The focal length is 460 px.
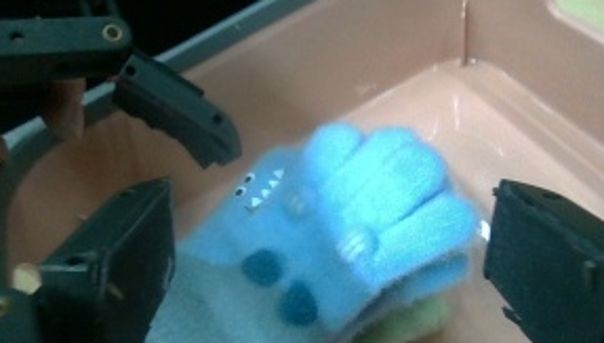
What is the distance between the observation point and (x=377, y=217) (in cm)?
15.2

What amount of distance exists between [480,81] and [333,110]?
8.4cm

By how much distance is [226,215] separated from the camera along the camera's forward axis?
17.7 centimetres

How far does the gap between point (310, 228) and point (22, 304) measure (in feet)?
0.355

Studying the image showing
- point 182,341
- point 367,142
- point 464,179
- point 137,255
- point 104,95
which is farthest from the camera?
point 464,179

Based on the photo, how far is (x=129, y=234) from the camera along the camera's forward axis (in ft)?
0.229

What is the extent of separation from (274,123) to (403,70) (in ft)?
0.266

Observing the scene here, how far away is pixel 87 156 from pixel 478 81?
0.213 meters

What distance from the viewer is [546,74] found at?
23.3 centimetres

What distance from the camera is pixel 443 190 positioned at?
15.2cm

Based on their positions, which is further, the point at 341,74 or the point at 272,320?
the point at 341,74

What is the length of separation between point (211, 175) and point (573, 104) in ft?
0.618

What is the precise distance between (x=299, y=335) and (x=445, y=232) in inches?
2.15

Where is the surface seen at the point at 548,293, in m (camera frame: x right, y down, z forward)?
(0.041, 0.021, 0.077)

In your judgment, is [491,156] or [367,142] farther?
[491,156]

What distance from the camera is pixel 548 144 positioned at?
230 mm

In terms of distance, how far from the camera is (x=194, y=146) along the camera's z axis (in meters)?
0.146

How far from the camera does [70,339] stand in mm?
62

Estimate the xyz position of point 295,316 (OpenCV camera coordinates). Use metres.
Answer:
(-0.002, 0.046, 0.142)

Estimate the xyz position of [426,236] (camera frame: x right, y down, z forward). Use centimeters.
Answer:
(3.8, 2.0, 14.2)

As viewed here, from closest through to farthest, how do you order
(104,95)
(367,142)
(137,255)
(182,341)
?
(137,255), (182,341), (367,142), (104,95)

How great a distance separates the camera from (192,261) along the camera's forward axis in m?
0.167

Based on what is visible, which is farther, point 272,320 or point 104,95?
point 104,95
